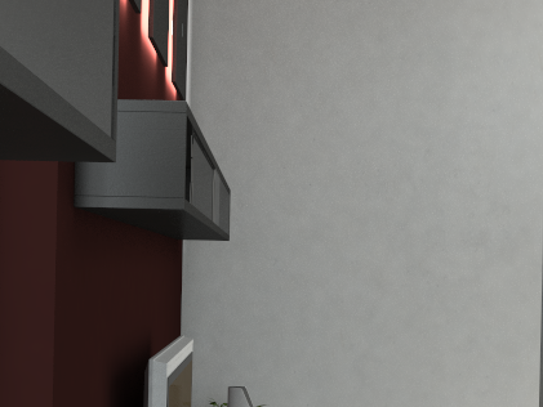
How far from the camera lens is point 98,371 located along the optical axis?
3.67 metres

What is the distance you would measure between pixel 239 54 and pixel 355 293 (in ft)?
5.44

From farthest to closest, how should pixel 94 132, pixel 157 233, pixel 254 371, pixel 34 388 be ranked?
pixel 254 371
pixel 157 233
pixel 34 388
pixel 94 132

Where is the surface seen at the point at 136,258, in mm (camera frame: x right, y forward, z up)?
(-553, 4657, -224)

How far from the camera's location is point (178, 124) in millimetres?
3175

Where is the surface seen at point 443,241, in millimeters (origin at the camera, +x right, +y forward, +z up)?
(1072, 7158, -240)

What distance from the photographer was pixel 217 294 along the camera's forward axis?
714 centimetres

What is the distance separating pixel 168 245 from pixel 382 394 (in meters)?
1.86

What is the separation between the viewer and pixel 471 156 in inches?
283

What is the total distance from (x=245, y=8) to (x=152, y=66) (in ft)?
7.13

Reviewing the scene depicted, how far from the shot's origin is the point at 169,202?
3.16 m

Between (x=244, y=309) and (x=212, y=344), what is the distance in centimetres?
30

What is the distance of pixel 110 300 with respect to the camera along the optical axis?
3918mm

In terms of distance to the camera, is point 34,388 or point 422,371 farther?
point 422,371

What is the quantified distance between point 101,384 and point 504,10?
443cm

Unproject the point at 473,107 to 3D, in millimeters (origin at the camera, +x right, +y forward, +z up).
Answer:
(1264, 7206, 596)

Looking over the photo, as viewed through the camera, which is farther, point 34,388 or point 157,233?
point 157,233

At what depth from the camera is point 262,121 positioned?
7.20 meters

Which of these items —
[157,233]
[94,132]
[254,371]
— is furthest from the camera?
[254,371]

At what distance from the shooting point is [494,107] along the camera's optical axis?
7.21 meters

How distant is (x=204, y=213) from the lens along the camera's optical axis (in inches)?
170

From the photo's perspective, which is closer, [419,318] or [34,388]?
[34,388]

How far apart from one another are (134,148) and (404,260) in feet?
13.7
